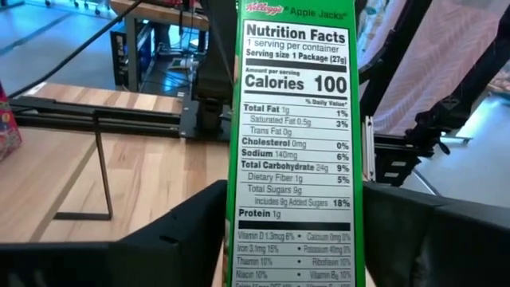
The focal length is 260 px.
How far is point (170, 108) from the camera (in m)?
0.657
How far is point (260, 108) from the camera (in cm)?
8.2
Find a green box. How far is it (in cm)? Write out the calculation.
Pixel: (295, 228)
Edge pixels: (231, 143), (360, 143)
Size in the image = 360 - 231 = 129 px
Physical size ≈ 4.1 cm
Distance = focal length * physical size / size in the image = 260 * 4.1 / 129 = 8.3 cm
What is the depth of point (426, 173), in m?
2.580
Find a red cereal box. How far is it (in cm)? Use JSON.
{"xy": [9, 132], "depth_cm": 23.6}
